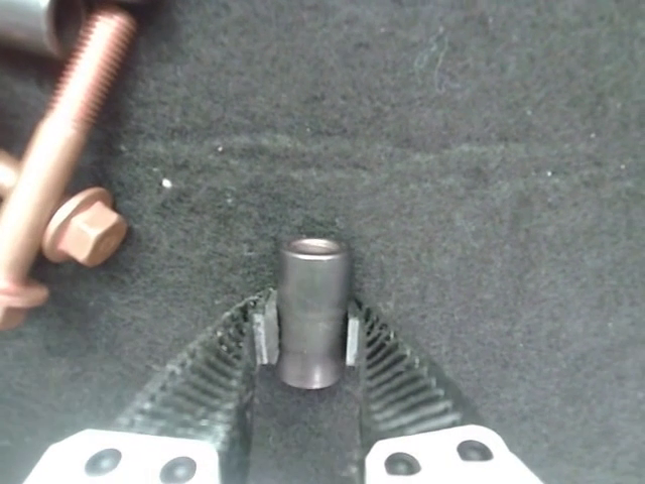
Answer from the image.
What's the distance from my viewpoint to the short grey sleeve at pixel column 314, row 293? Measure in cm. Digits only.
10.7
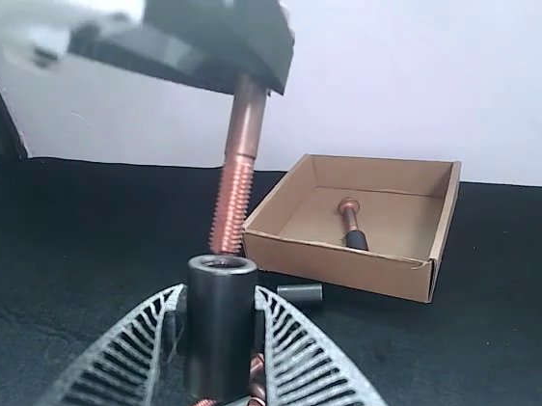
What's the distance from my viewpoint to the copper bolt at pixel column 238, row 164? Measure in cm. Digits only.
11.9
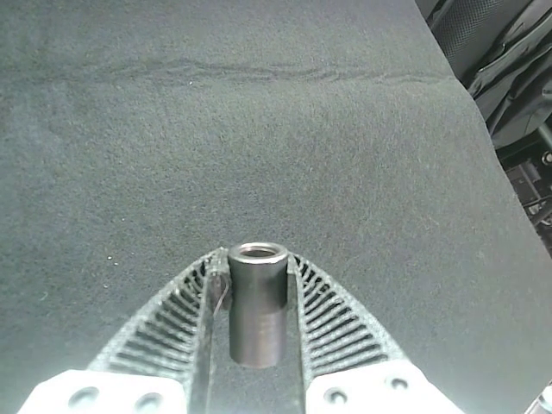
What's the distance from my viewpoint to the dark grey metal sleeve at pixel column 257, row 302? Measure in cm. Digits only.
12.5
